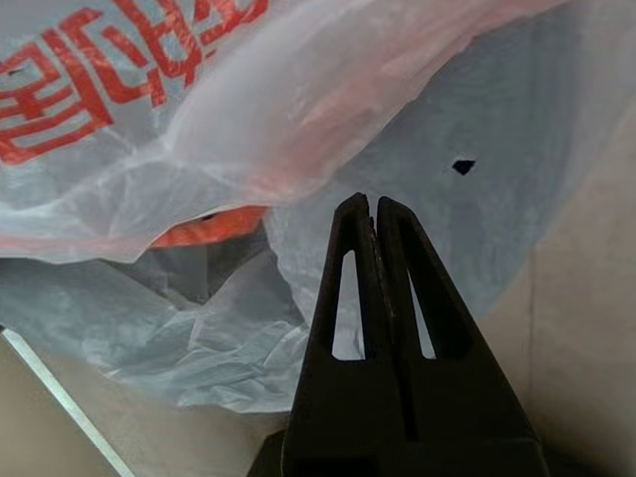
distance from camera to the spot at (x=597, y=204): 0.398 metres
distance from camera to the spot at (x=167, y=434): 0.763 metres
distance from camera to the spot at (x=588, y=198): 0.398 metres
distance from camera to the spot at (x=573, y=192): 0.399 metres
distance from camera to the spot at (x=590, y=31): 0.328 metres
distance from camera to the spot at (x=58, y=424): 0.876 metres
